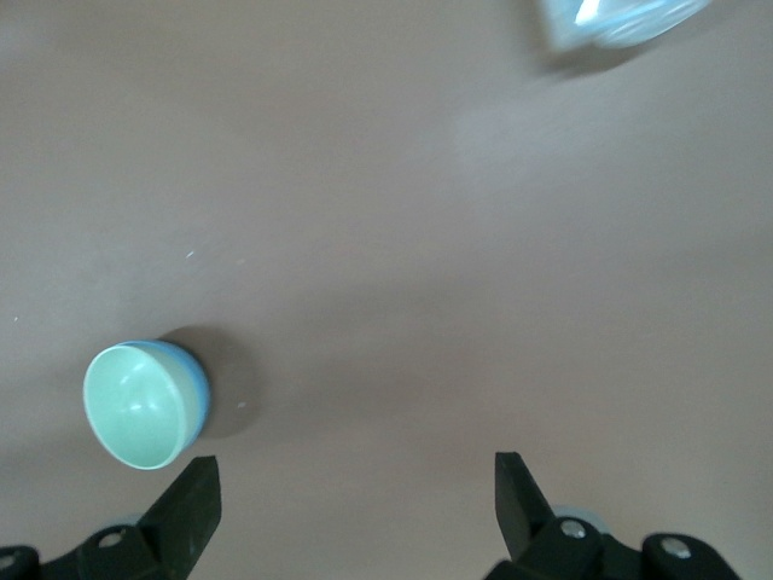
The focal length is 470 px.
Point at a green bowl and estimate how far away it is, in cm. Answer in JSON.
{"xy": [138, 406], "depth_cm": 51.6}
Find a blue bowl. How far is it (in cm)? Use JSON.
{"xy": [201, 376], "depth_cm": 49.9}
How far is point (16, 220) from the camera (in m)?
0.530
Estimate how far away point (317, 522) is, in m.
0.560
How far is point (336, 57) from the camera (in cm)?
46.8
